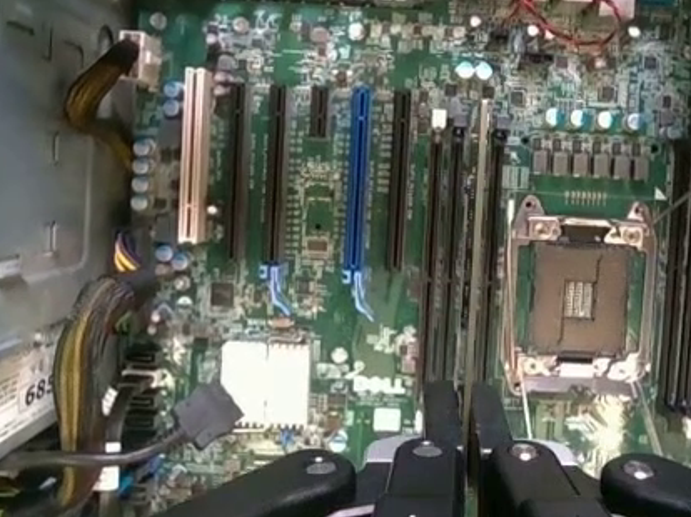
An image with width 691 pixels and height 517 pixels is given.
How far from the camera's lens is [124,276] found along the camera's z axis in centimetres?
27.7

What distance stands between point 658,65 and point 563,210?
0.09 meters

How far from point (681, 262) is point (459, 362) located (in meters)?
0.12

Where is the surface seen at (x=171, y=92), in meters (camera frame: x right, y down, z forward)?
(-0.085, -0.081, 0.324)

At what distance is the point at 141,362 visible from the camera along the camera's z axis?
0.34 meters

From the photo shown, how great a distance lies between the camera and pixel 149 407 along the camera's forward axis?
34.4cm

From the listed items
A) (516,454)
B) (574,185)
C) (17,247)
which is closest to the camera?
(516,454)

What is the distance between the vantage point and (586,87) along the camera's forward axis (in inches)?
12.40

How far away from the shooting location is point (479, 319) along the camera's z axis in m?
0.33

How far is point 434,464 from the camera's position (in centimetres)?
10.8

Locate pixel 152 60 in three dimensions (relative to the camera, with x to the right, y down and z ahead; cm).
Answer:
(-9.1, -9.5, 31.6)

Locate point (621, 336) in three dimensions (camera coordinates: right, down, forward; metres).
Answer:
(0.141, 0.040, 0.327)

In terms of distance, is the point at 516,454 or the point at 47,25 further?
the point at 47,25

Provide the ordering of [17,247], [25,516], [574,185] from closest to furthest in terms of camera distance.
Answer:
[17,247] → [25,516] → [574,185]

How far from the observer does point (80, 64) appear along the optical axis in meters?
0.30

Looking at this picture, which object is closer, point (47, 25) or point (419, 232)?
point (47, 25)

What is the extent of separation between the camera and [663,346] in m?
0.33

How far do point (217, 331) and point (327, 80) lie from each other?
0.14m

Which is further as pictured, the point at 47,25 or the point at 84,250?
the point at 84,250

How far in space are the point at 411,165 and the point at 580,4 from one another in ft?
0.36

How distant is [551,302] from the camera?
328mm

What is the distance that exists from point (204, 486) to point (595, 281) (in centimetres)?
22.4

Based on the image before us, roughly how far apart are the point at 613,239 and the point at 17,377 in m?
0.27
